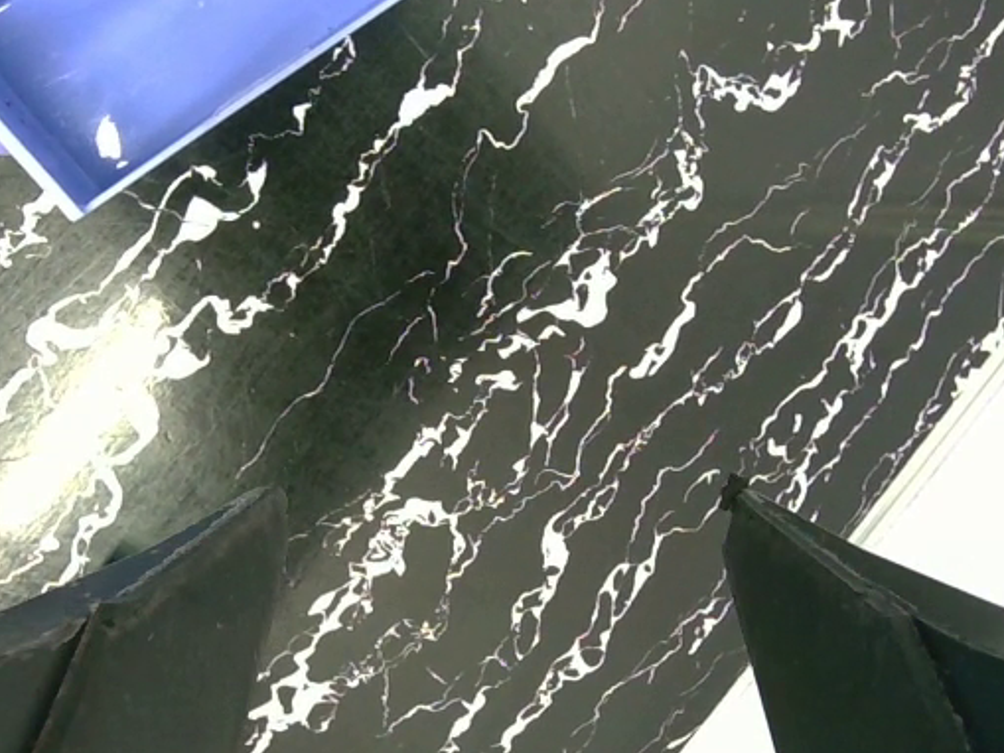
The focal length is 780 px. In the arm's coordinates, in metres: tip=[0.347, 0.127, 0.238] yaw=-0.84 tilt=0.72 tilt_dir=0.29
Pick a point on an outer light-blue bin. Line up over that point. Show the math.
Outer light-blue bin: at (99, 44)
Where the gripper would land: (330, 344)
Gap right in the picture ≈ -0.082 m
Gap up in the picture ≈ 0.123 m
Picture right, in the arm's axes = (cos(yaw), sin(yaw)) = (cos(-0.84), sin(-0.84)) = (0.667, -0.745)
Picture up, in the arm's axes = (-sin(yaw), cos(yaw)) = (0.745, 0.667)
Move = gap right * picture right + gap up * picture up = -0.082 * (0.667, -0.745) + 0.123 * (0.745, 0.667) = (0.037, 0.143) m
Goal = tip + move = (0.347, 0.127) + (0.037, 0.143) = (0.384, 0.270) m
Length of the move = sqrt(0.037^2 + 0.143^2) = 0.148 m
Lined up before moving (within 0.02 m)? 0.148 >= 0.02, so no
